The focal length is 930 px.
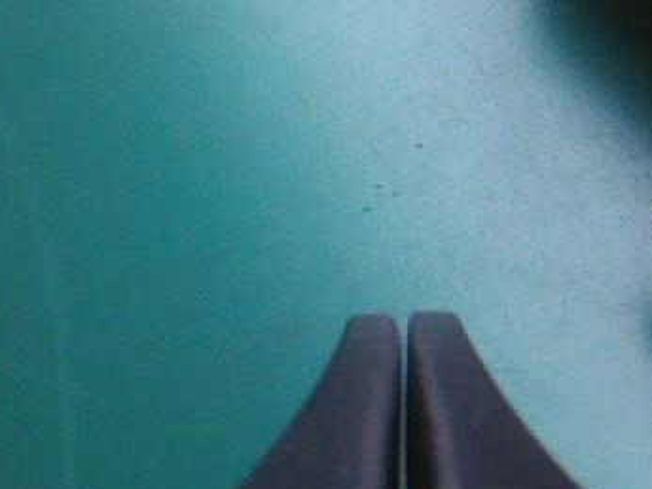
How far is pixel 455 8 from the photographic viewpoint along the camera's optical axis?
1.610 ft

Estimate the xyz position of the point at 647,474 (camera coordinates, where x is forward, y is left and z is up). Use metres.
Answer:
(0.396, -0.134, -0.095)

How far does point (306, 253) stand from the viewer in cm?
46.4

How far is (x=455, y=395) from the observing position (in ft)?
0.31

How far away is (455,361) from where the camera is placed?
0.339 ft

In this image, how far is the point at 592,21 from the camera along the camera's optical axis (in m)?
0.47

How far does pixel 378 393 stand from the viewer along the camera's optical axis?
96 mm

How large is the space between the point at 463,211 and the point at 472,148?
3.3cm

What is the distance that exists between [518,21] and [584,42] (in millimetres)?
37

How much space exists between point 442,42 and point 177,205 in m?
0.16

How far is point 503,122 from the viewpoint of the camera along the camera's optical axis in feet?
1.51

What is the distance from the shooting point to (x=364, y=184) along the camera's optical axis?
18.46 inches

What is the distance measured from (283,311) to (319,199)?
5.9 cm

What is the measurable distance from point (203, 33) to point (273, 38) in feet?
0.14

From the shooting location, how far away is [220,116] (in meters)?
0.50

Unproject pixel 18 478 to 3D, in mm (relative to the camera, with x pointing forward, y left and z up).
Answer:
(460, 139, -105)

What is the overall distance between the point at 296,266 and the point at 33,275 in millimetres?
138

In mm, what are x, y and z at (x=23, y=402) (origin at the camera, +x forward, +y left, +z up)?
(473, 142, -74)
